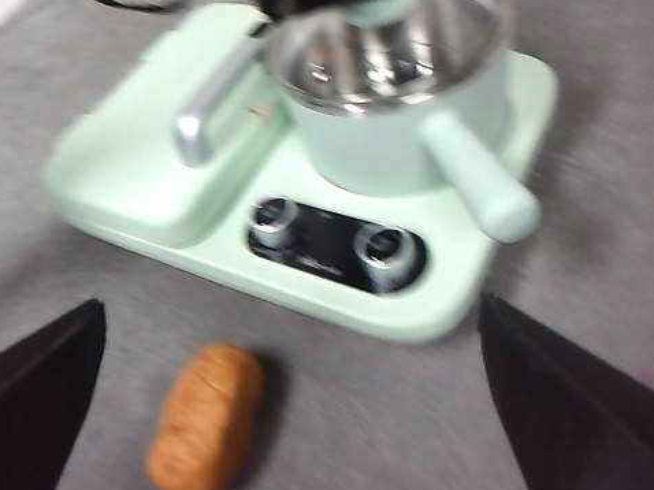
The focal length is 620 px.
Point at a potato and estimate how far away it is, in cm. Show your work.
Position in the image: (208, 419)
Edges: (163, 408), (253, 437)
Apparent size = √((253 − 163)² + (437 − 408)²) = 95 px
True size ≈ 5.8 cm
Depth = focal length × true size ÷ apparent size = 620 × 5.8 ÷ 95 = 37.9 cm
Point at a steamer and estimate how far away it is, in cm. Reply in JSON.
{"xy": [390, 136], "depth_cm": 38.0}
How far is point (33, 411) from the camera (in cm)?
9.5
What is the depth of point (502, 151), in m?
0.426
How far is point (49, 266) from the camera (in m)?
0.559
